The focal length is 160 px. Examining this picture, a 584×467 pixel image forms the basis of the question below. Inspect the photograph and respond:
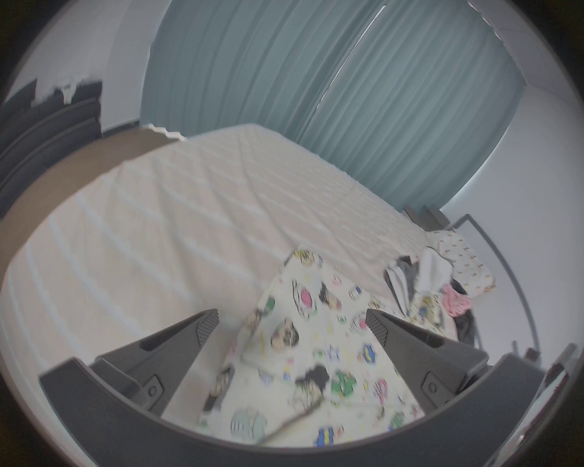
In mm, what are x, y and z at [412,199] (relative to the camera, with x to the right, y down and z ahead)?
(1311, -360, 1424)

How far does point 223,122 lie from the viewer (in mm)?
1094

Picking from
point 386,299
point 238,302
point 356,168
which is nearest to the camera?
point 238,302

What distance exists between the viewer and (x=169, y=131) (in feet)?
3.733

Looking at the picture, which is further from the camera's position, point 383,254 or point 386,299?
point 383,254

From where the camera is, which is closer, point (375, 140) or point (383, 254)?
point (383, 254)

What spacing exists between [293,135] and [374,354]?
1.332m

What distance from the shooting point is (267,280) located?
0.252 metres

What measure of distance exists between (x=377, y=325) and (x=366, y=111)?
137.7 cm

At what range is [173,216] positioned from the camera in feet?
0.795

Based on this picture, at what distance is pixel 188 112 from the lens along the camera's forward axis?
103.1 cm

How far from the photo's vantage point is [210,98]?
95.8cm

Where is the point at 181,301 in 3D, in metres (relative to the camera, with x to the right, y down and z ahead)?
(-0.143, 0.088, 0.169)

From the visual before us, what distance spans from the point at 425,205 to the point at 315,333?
197.1 centimetres

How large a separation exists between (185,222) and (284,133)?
115.3 cm

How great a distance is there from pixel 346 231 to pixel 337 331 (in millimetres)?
319

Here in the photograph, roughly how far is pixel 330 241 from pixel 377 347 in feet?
0.887

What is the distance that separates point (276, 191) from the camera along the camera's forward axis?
0.449 meters

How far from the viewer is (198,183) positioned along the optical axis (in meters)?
0.325

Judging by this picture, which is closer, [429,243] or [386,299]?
[386,299]

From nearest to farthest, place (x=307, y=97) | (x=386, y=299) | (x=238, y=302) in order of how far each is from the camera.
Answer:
(x=238, y=302) < (x=386, y=299) < (x=307, y=97)

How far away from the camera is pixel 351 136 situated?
106.7cm

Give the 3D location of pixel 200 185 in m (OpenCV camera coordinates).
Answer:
(-0.209, -0.110, 0.325)
